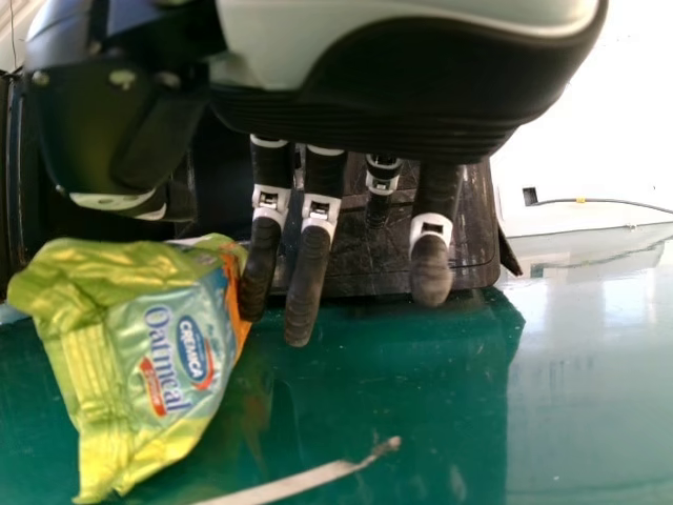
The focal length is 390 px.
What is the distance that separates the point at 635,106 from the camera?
0.59 meters

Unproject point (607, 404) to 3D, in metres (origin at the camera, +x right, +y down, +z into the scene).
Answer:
(0.068, 0.047, 0.080)

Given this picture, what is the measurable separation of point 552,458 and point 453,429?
1.10 inches

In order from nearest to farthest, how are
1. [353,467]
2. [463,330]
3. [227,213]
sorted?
[353,467], [463,330], [227,213]

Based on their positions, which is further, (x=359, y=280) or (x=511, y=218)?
(x=511, y=218)

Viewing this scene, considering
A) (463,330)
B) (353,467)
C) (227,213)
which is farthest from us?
(227,213)

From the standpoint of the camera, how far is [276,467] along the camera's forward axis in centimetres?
7.9

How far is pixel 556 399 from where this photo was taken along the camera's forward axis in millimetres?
91

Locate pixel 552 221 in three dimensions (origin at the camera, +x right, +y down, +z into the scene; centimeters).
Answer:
(36.1, -1.2, 63.1)

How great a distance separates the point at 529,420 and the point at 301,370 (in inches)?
3.41

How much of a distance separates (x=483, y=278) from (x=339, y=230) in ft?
0.27

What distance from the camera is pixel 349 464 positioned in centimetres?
7.9

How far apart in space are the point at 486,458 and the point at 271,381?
8.5 cm

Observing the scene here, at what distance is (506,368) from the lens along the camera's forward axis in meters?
0.12

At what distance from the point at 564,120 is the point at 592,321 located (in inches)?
24.97

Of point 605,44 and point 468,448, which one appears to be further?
point 605,44

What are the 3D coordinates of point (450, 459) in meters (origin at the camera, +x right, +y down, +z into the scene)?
(0.023, 0.052, 0.075)

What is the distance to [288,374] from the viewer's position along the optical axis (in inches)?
5.51

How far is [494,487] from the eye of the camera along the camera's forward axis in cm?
6.2

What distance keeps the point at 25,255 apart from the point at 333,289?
0.33 m

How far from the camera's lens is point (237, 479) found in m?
0.07

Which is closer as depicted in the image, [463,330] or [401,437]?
[401,437]

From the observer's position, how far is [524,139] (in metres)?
0.68
